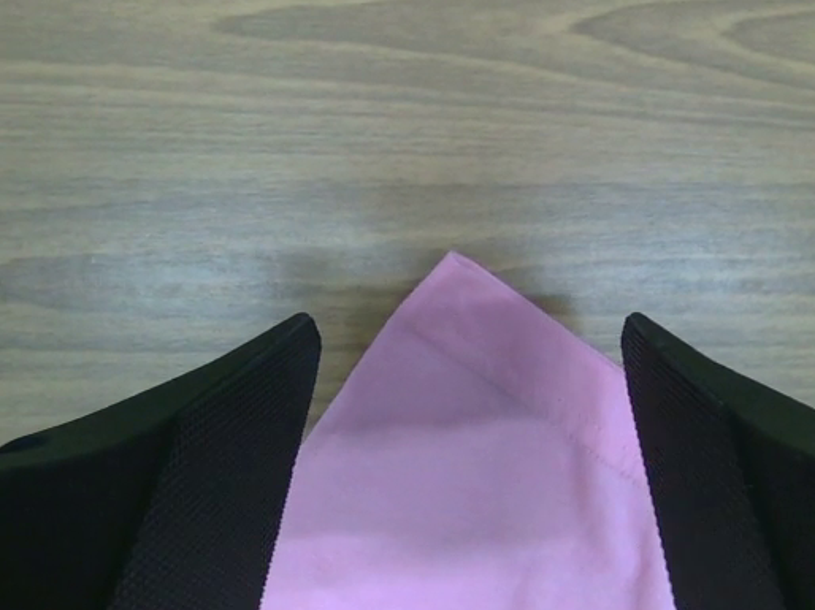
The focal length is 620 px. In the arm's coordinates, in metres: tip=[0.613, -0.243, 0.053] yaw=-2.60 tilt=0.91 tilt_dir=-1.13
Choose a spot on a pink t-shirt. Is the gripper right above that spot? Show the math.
Pink t-shirt: pixel (468, 485)
Going straight down, the gripper lands at: (458, 321)
Offset right in the picture ≈ 0.004 m
Offset up in the picture ≈ -0.046 m
Picture right, in the arm's axes = (cos(yaw), sin(yaw)) = (cos(-2.60), sin(-2.60)) = (-0.857, -0.516)
Picture up, in the arm's axes = (-sin(yaw), cos(yaw)) = (0.516, -0.857)
Move = offset right × picture right + offset up × picture up = 0.004 × (-0.857, -0.516) + (-0.046) × (0.516, -0.857) = (-0.027, 0.037) m
Target = tip + move = (0.613, -0.243) + (-0.027, 0.037) = (0.586, -0.206) m
Length of the move = √((-0.027)² + 0.037²) = 0.046 m
Lined up (within 0.02 m)? 0.046 ≥ 0.02, so no
